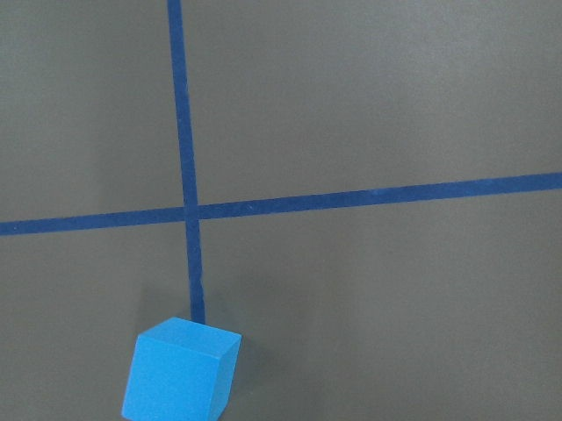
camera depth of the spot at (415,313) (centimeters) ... 25.3
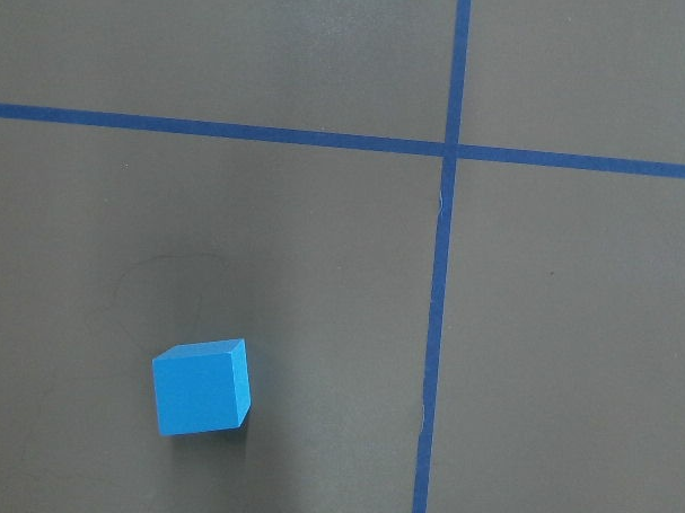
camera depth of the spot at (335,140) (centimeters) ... 37.7
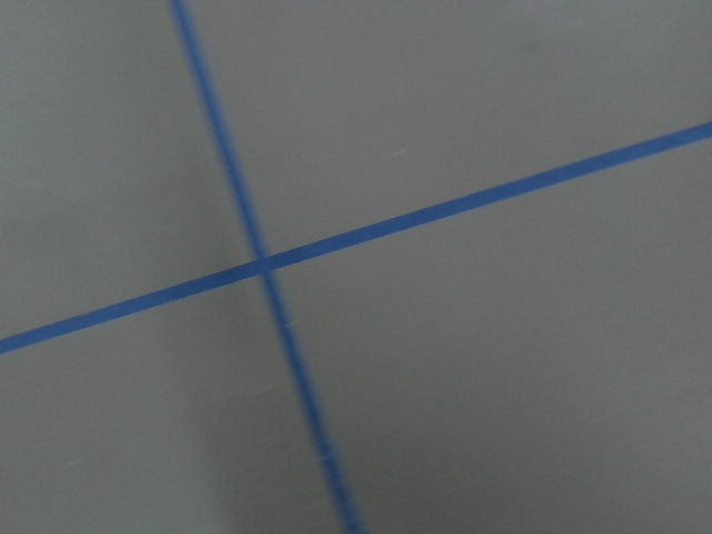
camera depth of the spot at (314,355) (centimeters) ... 34.8
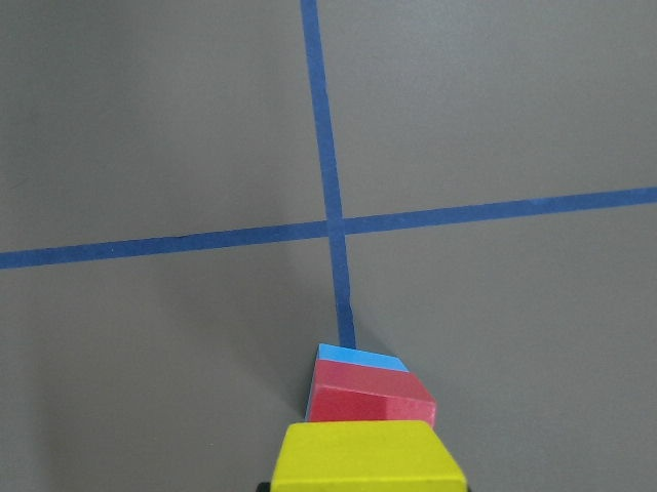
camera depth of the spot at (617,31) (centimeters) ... 29.6
